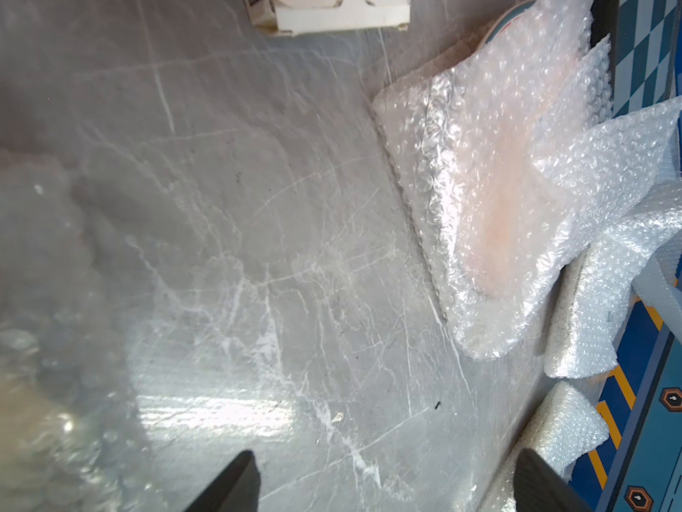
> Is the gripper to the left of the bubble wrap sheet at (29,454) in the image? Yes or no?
no
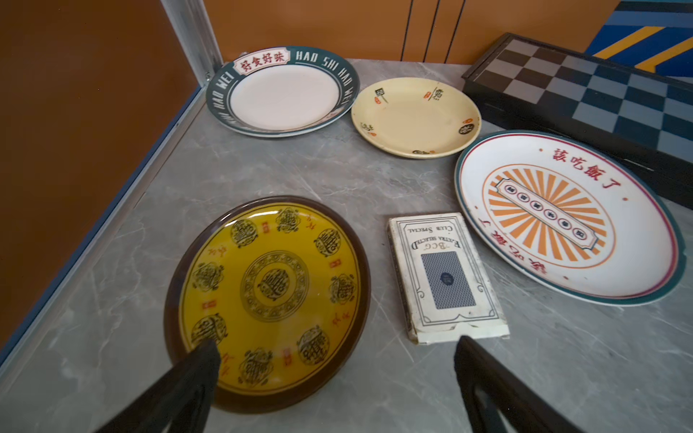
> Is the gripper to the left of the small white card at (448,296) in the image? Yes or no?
yes
